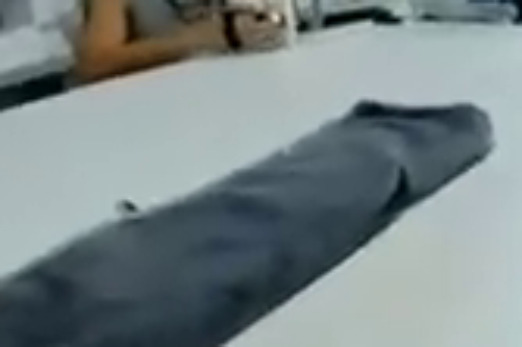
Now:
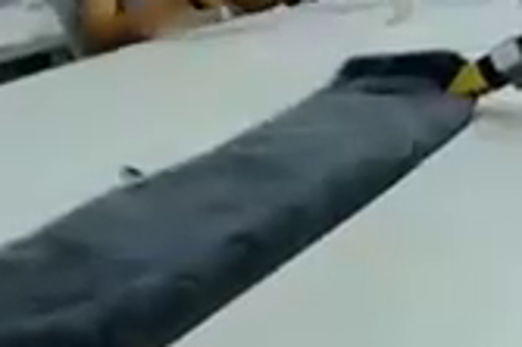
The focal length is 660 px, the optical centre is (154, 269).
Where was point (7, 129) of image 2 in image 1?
[13, 156]
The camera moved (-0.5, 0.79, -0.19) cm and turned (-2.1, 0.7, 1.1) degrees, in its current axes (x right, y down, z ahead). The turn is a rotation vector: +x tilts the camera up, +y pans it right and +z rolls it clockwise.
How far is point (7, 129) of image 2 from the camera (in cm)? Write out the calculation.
Same point in image 1: (13, 156)
Lens distortion: small
With the camera's turn undone = (13, 156) rotated by (2.1, -0.7, -1.1) degrees = (1, 133)
Disparity in x = 1 - 7 = -6 px, too small to triangulate
Estimated depth: about 82.1 cm
